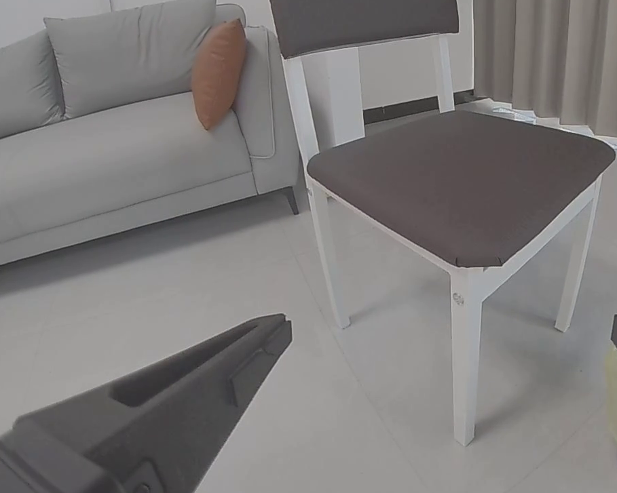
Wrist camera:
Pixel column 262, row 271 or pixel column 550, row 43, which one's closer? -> Pixel column 262, row 271
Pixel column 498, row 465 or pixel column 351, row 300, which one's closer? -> Pixel column 498, row 465
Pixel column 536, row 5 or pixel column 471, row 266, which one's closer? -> Pixel column 471, row 266
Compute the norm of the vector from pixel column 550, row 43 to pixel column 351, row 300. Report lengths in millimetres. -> Approximately 1605 mm
